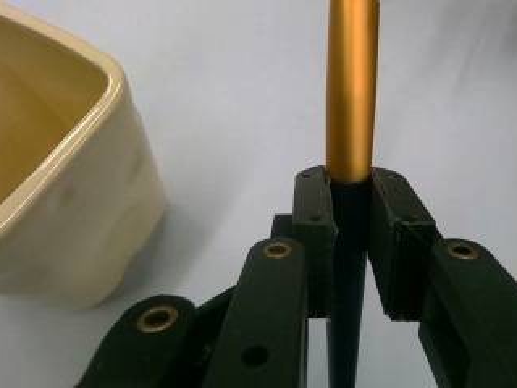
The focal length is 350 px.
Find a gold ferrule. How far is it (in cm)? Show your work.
Position in the image: (341, 78)
Edge pixels: (326, 90), (375, 91)
Apparent size = sqrt((375 - 326)^2 + (91 - 90)^2) = 49 px
Actual size ≈ 1.1 cm
Distance = focal length * actual size / apparent size = 350 * 1.1 / 49 = 7.9 cm
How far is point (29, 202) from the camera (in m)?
0.098
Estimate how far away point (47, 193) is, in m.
0.102
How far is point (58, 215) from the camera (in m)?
0.110
